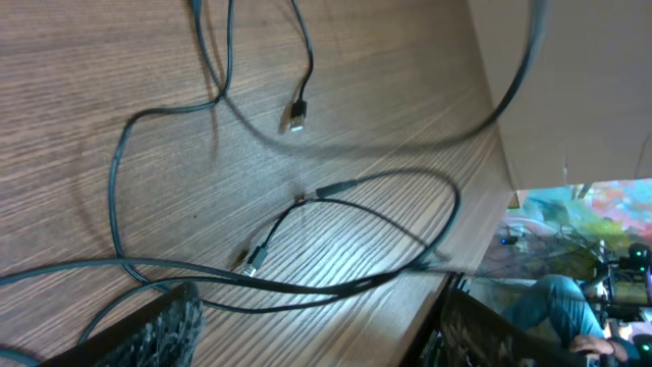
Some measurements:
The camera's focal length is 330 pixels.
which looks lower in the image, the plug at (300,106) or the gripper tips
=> the gripper tips
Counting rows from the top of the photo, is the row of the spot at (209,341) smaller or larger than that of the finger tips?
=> larger
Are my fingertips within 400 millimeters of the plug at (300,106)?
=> yes
